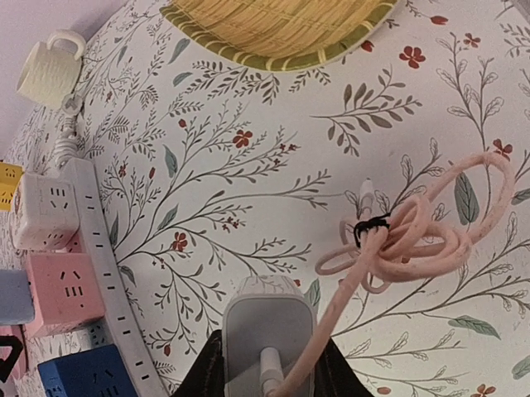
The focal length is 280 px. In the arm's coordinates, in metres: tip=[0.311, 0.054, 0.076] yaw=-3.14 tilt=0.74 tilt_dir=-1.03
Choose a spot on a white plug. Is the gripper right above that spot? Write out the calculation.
White plug: pixel (267, 329)
Spot straight below the gripper: (270, 341)
Error right in the image ~ 0.009 m
Error up in the image ~ 0.011 m
Image right, in the arm's axes = (cos(yaw), sin(yaw)) = (cos(-3.14), sin(-3.14)) = (-1.000, -0.002)
Image up, in the arm's axes = (-sin(yaw), cos(yaw)) = (0.002, -1.000)
Move = error right * image right + error up * image up = 0.009 * (-1.000, -0.002) + 0.011 * (0.002, -1.000) = (-0.009, -0.011) m
Target = tip + move = (0.311, 0.054) + (-0.009, -0.011) = (0.302, 0.043) m
Length of the move = sqrt((-0.009)**2 + (-0.011)**2) = 0.014 m
Lined up (within 0.02 m)? 0.014 < 0.02, so yes
